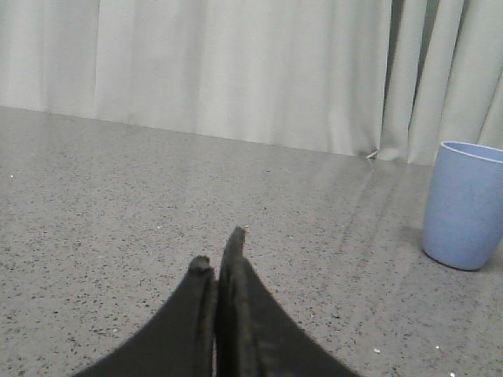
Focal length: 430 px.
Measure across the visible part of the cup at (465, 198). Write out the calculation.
True size ≈ 12.1 cm
Endpoints: (459, 269), (470, 144)
Size in pixels = √((470 - 459)² + (269 - 144)²) = 125 px
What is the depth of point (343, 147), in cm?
79.9
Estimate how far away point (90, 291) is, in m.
0.281
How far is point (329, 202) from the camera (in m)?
0.527
